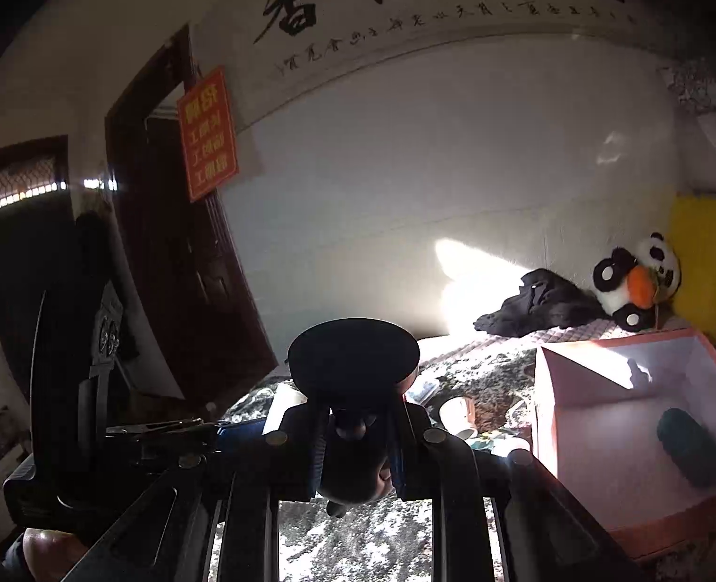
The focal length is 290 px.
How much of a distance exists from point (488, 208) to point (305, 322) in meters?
0.697

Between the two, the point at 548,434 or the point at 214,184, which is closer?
the point at 548,434

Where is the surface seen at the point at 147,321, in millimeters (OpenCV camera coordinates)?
(-1326, 174, 1480)

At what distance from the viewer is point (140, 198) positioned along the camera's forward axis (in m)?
1.386

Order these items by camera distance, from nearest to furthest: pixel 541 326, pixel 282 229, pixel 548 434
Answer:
pixel 548 434 → pixel 541 326 → pixel 282 229

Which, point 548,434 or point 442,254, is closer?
point 548,434

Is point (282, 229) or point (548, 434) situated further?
point (282, 229)

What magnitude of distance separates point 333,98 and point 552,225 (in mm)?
737

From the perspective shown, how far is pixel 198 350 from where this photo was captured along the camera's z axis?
5.146 ft

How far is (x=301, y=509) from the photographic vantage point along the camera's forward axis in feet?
1.084

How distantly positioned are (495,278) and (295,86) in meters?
0.870

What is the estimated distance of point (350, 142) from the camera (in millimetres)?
781

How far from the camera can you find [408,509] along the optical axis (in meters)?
0.298

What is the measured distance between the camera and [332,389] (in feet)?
0.308

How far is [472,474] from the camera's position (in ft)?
0.191

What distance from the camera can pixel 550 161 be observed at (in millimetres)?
611

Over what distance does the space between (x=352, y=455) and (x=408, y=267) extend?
760 mm

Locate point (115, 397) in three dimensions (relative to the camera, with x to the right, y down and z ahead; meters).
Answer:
(-1.670, 0.700, 1.376)

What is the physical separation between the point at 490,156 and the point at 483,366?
545mm

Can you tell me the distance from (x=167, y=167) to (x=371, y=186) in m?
1.304

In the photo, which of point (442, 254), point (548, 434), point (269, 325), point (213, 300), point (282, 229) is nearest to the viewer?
point (548, 434)

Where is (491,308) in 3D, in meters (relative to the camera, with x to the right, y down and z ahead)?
(0.387, 0.048, 0.781)

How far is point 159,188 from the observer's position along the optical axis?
52.86 inches
